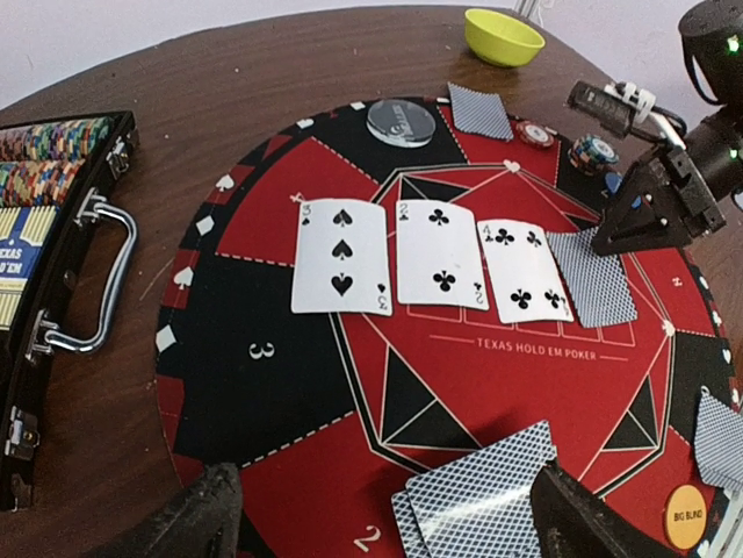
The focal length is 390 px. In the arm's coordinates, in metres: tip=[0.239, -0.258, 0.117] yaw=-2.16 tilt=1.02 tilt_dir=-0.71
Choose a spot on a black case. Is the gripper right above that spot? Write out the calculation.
Black case: pixel (50, 301)
Going straight down, the gripper lands at: (350, 502)
Gap right in the image ≈ -0.189 m
Gap up in the image ≈ 0.083 m
Image right, in the arm's axes = (cos(yaw), sin(yaw)) = (cos(-2.16), sin(-2.16)) = (-0.556, -0.831)
Image up, in the arm's axes = (-sin(yaw), cos(yaw)) = (0.831, -0.556)
Move = gap right × image right + gap up × image up = -0.189 × (-0.556, -0.831) + 0.083 × (0.831, -0.556) = (0.174, 0.111) m
New position = tip + move = (0.239, -0.258) + (0.174, 0.111) = (0.413, -0.147) m
Distance to move = √(0.174² + 0.111²) = 0.206 m
Lined up (within 0.02 m)? 0.206 ≥ 0.02, so no
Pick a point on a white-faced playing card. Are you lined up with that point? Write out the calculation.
White-faced playing card: pixel (341, 266)
Going straight down, the gripper lands at: (350, 502)
Gap right in the image ≈ -0.011 m
Gap up in the image ≈ 0.135 m
Image right, in the arm's axes = (cos(yaw), sin(yaw)) = (cos(-2.16), sin(-2.16)) = (-0.556, -0.831)
Image up, in the arm's axes = (-sin(yaw), cos(yaw)) = (0.831, -0.556)
Move = gap right × image right + gap up × image up = -0.011 × (-0.556, -0.831) + 0.135 × (0.831, -0.556) = (0.118, -0.066) m
New position = tip + move = (0.239, -0.258) + (0.118, -0.066) = (0.357, -0.324) m
Distance to move = √(0.118² + (-0.066)²) = 0.135 m
Lined up (within 0.02 m)? 0.135 ≥ 0.02, so no
